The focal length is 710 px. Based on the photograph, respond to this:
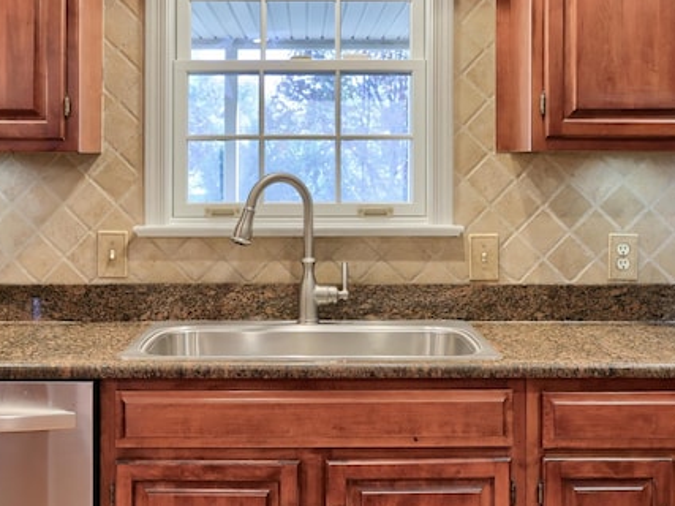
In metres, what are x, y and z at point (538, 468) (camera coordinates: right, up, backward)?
(0.43, -0.46, -1.58)

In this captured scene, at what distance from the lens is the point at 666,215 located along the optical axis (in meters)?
2.13

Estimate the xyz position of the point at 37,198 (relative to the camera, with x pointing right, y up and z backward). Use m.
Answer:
(-0.88, 0.16, -2.04)

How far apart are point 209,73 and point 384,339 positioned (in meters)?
0.94

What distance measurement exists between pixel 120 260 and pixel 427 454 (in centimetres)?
105

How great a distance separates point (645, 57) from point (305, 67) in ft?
3.05

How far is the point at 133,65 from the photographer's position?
6.67 feet

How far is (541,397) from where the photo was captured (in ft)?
5.16

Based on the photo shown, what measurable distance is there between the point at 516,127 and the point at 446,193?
10.8 inches

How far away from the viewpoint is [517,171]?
211 cm

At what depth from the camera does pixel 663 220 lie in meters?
2.13

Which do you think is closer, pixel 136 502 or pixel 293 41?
pixel 136 502

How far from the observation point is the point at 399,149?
2178 mm

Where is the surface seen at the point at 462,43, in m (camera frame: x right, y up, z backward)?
(0.37, 0.62, -2.08)

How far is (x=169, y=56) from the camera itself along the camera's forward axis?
2.05 m

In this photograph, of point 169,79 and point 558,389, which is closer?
point 558,389

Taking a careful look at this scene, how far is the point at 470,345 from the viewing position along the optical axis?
186 centimetres

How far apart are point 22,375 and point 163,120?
34.2 inches

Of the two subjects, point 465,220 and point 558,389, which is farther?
point 465,220

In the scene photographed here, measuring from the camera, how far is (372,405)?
1.54 metres

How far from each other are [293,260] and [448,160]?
1.77ft
